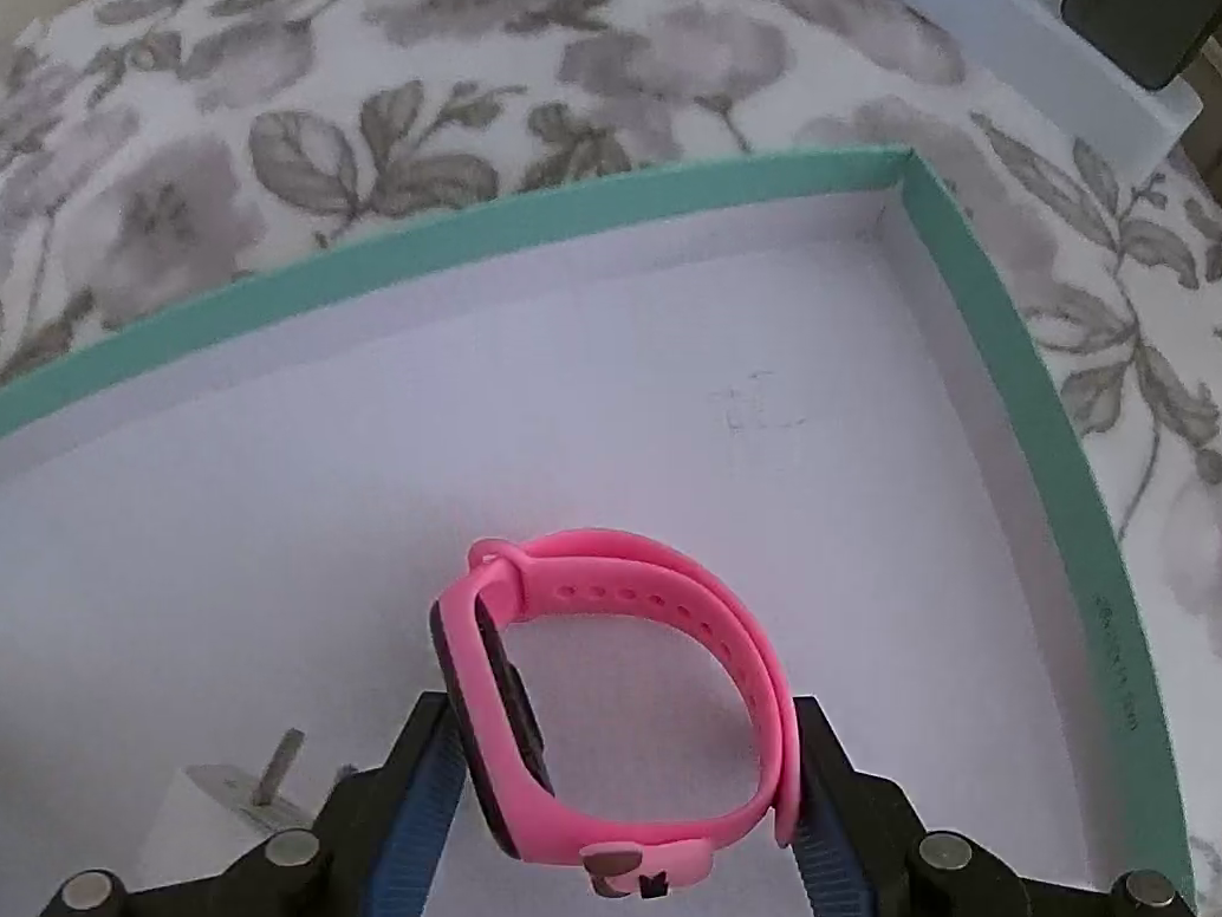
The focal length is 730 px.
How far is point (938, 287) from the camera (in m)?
0.14
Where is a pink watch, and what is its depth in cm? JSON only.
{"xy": [580, 568], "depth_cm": 11.9}
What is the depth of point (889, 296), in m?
0.15
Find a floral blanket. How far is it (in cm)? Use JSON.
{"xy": [311, 77], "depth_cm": 18.0}
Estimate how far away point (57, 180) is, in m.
0.18
